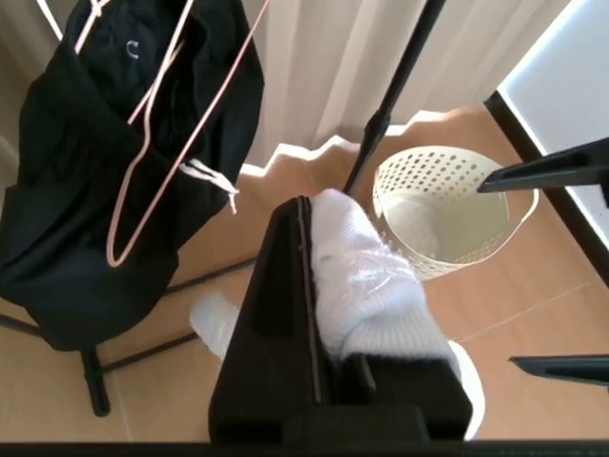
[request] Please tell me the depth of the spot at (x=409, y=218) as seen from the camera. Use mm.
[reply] It's roughly 1552 mm from the lens.
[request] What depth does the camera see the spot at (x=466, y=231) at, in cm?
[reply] It's 144 cm away.
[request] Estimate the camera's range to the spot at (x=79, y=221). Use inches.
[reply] 15 in or so.
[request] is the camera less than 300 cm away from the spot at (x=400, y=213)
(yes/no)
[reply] Yes.
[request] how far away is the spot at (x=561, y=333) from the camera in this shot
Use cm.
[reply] 146 cm or so.
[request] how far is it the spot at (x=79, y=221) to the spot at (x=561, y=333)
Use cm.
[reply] They're about 158 cm apart.
